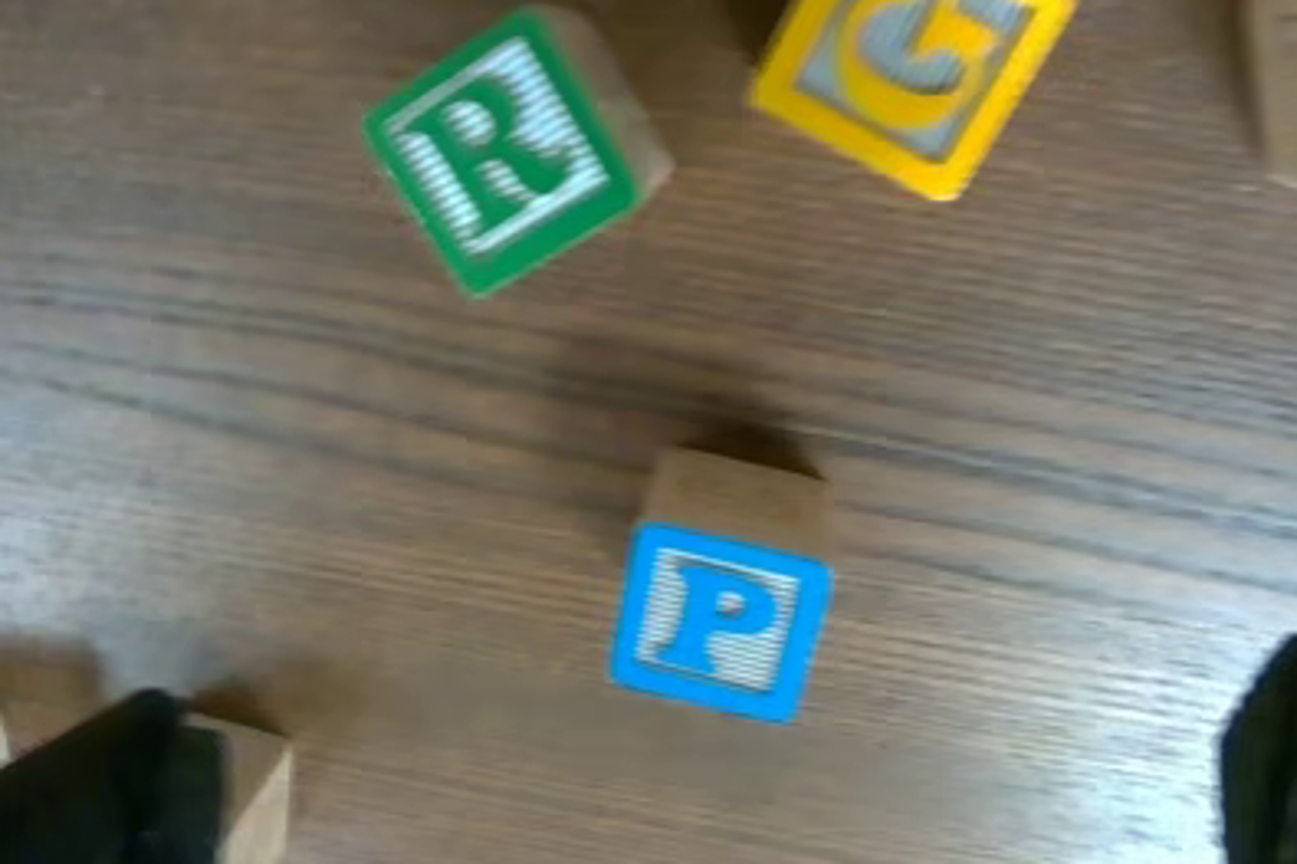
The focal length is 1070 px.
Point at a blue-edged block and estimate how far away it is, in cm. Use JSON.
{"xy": [724, 612], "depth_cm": 16.6}
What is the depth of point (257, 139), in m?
0.183
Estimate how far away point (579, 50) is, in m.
0.153
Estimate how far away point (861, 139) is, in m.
0.141
